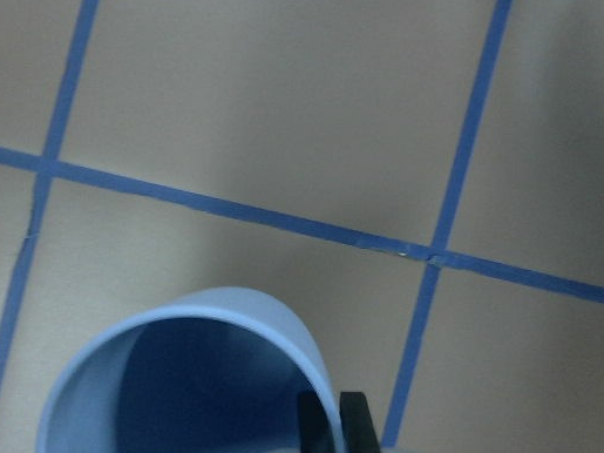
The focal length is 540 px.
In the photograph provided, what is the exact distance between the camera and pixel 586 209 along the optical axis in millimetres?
346

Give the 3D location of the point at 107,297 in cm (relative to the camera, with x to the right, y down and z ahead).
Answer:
(-11.7, 4.3, 32.3)

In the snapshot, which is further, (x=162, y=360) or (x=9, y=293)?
(x=9, y=293)

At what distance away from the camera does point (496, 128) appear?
1.121 ft

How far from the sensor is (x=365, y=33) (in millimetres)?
335

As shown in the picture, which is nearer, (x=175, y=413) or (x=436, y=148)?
(x=175, y=413)

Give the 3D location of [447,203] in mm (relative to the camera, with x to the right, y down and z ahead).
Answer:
(90, -14, 339)

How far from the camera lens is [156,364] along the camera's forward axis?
217 mm

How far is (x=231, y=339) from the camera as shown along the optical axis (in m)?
0.255

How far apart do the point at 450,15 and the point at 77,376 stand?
29.8 centimetres

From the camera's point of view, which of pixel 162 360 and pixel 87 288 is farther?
pixel 87 288

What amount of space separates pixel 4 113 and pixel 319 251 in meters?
0.206

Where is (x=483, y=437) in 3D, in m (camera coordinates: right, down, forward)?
(0.113, 0.131, 0.341)

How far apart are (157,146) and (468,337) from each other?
0.735 ft

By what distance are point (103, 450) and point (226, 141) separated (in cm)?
20.1

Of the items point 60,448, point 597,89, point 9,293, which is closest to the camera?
point 60,448

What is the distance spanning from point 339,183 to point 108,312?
0.160m

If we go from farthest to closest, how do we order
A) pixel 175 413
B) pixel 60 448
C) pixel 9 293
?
1. pixel 9 293
2. pixel 175 413
3. pixel 60 448

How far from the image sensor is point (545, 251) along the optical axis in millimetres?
344

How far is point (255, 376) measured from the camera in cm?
25.4

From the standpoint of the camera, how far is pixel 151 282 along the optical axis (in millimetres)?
325

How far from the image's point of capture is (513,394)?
342 mm

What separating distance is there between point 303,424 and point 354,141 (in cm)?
22.4
